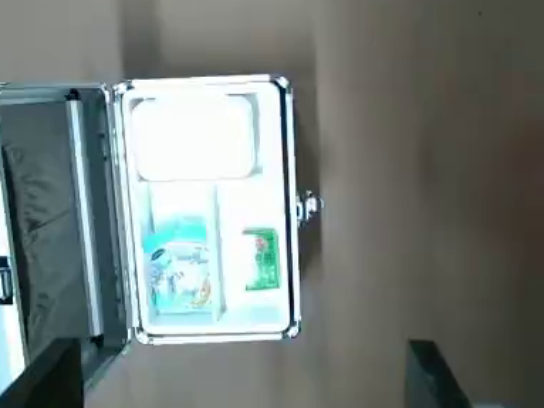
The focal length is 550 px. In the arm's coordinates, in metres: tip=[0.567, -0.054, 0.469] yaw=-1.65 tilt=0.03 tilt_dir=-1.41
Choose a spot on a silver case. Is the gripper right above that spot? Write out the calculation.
Silver case: at (138, 212)
Going straight down, the gripper lands at: (264, 176)
Gap right in the picture ≈ -0.122 m
Gap up in the picture ≈ -0.034 m
Picture right, in the arm's axes = (cos(yaw), sin(yaw)) = (cos(-1.65), sin(-1.65)) = (-0.079, -0.997)
Picture up, in the arm's axes = (-sin(yaw), cos(yaw)) = (0.997, -0.079)
Move = gap right · picture right + gap up · picture up = -0.122 · (-0.079, -0.997) + (-0.034) · (0.997, -0.079) = (-0.024, 0.124) m
Goal = tip + move = (0.567, -0.054) + (-0.024, 0.124) = (0.543, 0.070) m
Length of the move = √((-0.024)² + 0.124²) = 0.126 m
Lined up (within 0.02 m)? 0.126 ≥ 0.02, so no
